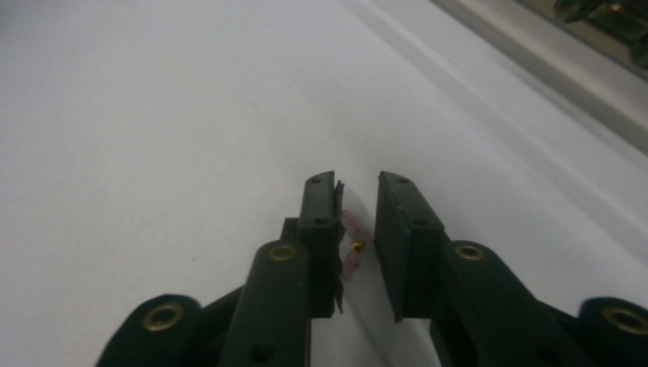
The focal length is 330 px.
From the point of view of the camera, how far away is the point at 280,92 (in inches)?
5.93

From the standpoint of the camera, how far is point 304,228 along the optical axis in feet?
0.244

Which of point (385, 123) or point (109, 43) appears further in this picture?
point (109, 43)

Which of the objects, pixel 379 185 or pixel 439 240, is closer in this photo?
pixel 439 240

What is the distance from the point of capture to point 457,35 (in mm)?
162

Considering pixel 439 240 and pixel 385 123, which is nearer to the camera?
pixel 439 240

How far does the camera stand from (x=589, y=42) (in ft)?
0.352

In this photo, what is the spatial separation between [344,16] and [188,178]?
0.115 meters

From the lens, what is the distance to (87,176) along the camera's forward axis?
0.444 ft

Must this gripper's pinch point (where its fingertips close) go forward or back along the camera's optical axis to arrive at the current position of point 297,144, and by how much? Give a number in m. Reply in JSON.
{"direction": "forward", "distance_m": 0.025}

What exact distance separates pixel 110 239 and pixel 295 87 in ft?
0.317

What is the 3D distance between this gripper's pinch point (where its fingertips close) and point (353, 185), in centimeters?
1.6

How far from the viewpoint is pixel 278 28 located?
171mm

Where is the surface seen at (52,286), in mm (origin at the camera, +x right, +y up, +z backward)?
(-94, -36, -115)

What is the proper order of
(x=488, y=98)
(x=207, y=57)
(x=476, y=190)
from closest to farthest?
(x=476, y=190)
(x=488, y=98)
(x=207, y=57)

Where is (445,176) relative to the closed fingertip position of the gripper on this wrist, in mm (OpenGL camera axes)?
(38, 9, -14)

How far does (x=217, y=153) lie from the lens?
0.449ft

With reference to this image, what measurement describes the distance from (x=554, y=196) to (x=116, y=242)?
0.528 ft

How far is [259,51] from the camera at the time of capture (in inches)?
6.46

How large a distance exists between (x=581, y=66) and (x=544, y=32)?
25 mm

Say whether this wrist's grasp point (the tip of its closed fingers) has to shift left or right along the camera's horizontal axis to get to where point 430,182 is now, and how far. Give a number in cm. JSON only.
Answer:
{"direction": "right", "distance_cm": 3.2}

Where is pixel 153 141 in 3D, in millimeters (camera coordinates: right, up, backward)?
(-73, 18, -142)

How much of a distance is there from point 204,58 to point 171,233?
90 mm

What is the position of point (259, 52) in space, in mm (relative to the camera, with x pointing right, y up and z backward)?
(-32, 64, -164)

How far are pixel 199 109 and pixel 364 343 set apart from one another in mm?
117

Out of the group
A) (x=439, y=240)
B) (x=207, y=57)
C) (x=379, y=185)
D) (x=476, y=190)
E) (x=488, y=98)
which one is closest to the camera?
(x=439, y=240)

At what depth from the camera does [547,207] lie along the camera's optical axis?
0.389ft
